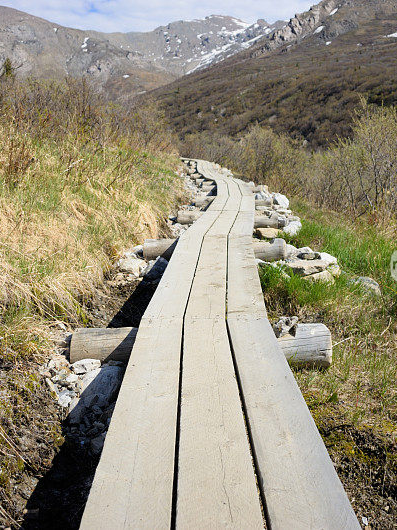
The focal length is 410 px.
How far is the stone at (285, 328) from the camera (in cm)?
300.8
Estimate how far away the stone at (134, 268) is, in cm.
454.7
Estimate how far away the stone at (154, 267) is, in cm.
465.8
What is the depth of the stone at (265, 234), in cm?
614.5
